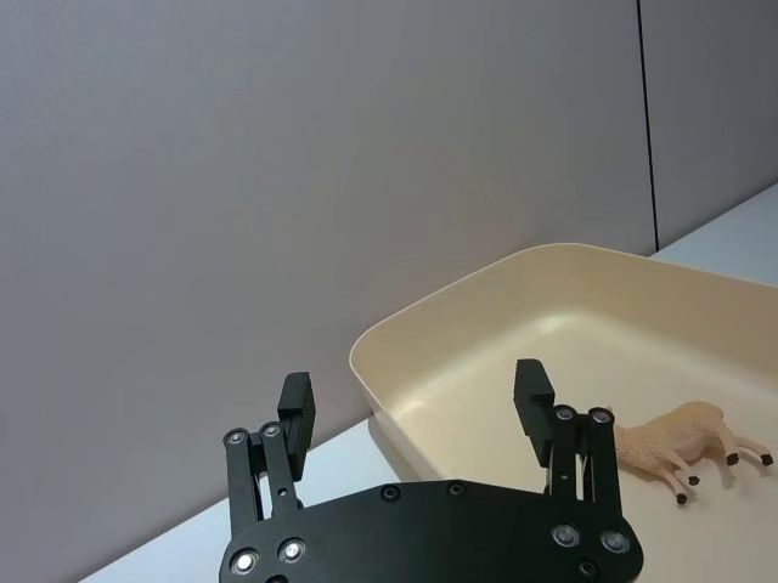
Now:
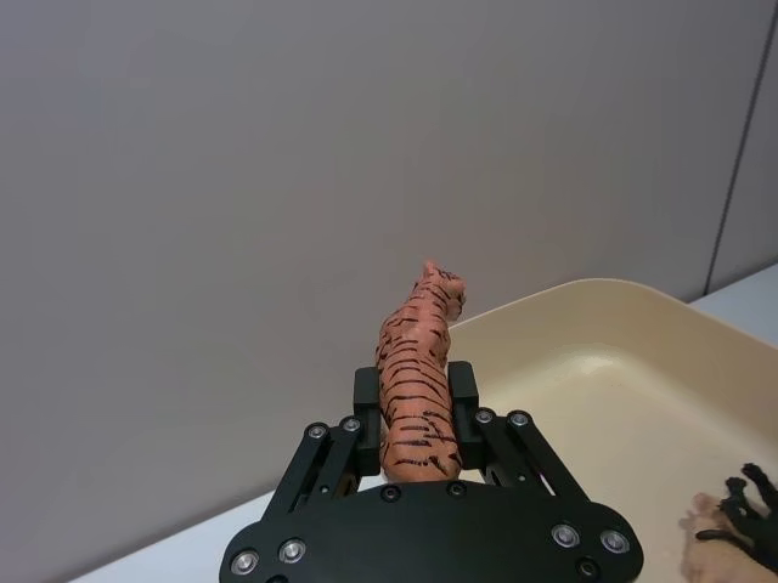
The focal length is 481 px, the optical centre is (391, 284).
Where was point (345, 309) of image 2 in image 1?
[316, 298]
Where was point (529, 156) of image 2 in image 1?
[446, 151]
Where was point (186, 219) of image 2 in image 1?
[175, 238]
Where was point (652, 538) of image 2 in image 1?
hidden
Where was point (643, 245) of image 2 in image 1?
[579, 213]
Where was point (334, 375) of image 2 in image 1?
[319, 358]
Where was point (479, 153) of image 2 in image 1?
[401, 156]
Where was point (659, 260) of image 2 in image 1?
[600, 225]
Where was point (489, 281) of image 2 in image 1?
[439, 261]
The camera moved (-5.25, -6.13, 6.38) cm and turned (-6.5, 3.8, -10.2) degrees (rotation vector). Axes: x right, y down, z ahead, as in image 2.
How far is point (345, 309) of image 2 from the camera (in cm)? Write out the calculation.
Same point in image 1: (316, 298)
Lens distortion: small
Corrected for the turn = (316, 298) rotated by (6.5, -3.8, 10.2) degrees = (286, 227)
Shift in y = 227 − 309 = -82 px
Pixels from centre = 227 − 284 = -57 px
Depth = (focal length × move down − pixels from centre × move ahead) / shift = (481 × (-6.13) − (-57) × 6.38) / (-82) = (-2948.53 − (-363.66)) / (-82) = -2584.87 / (-82) = 31.5 cm
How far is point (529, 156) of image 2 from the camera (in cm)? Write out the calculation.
Same point in image 1: (446, 151)
Lens distortion: small
Corrected for the turn = (446, 151) rotated by (6.5, -3.8, 10.2) degrees = (444, 101)
Shift in x = 444 − 529 = -85 px
Pixels from centre = 444 − 391 = 53 px
Depth = (focal length × move right − pixels from centre × move ahead) / shift = (481 × (-5.25) − 53 × 6.38) / (-85) = (-2525.25 − 338.14) / (-85) = -2863.39 / (-85) = 33.7 cm
